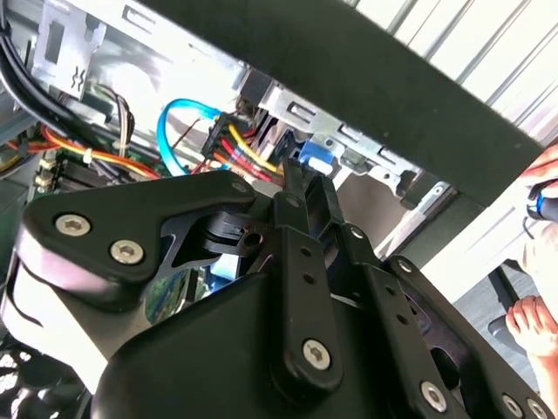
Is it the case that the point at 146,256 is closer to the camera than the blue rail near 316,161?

yes

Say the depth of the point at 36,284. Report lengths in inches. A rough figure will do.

Approximately 3 in.

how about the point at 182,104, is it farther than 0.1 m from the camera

yes

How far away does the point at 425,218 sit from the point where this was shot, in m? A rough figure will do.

0.18 m or so.

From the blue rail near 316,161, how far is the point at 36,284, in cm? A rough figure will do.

Roughly 12 cm.

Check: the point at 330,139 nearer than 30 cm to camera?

yes

